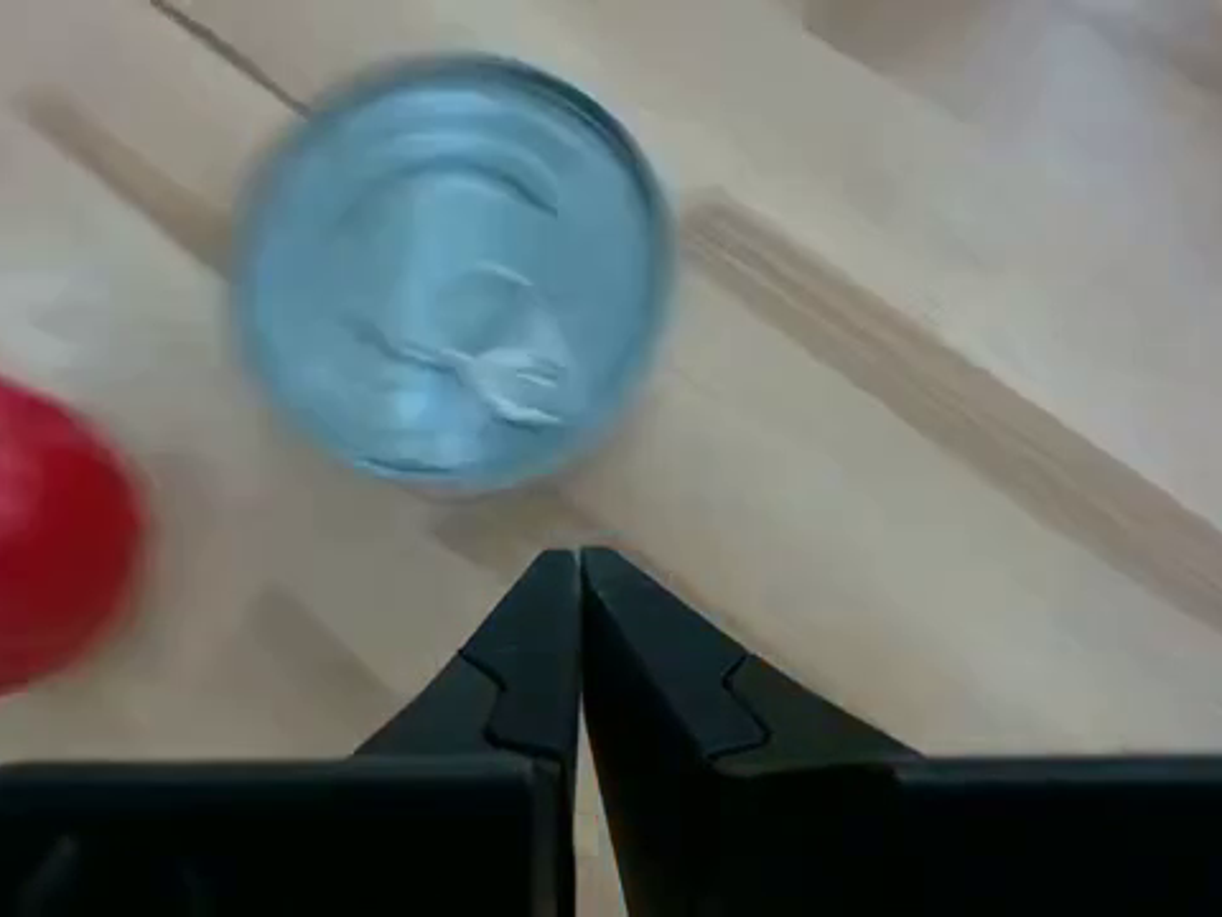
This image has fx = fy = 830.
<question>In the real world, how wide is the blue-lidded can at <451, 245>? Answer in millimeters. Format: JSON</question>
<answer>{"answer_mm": 83}</answer>
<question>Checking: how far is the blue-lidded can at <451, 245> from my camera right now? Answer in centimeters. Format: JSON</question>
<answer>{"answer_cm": 15.5}</answer>
